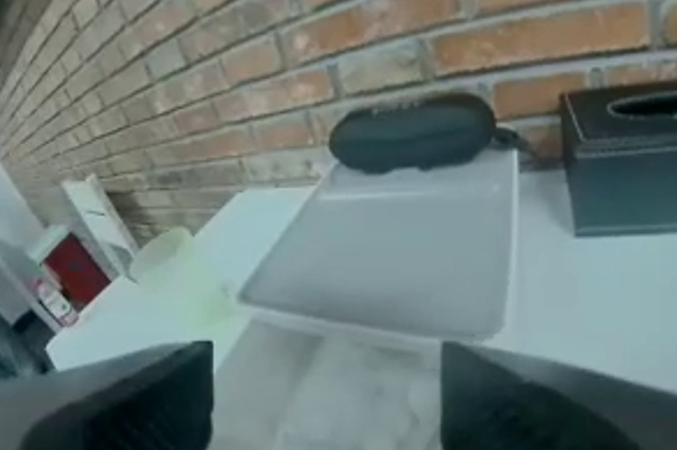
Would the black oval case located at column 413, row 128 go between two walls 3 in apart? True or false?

True

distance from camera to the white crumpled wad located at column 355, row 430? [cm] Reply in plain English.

In camera coordinates, the white crumpled wad located at column 355, row 430 has a depth of 19 cm.

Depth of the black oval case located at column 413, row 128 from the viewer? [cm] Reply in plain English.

In this image, the depth of the black oval case located at column 413, row 128 is roughly 30 cm.

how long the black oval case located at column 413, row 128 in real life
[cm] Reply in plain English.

The true length of the black oval case located at column 413, row 128, not its pixel size, is 15 cm.

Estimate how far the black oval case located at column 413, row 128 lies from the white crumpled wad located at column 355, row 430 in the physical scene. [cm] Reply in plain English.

The white crumpled wad located at column 355, row 430 and the black oval case located at column 413, row 128 sit about 23 cm from each other.

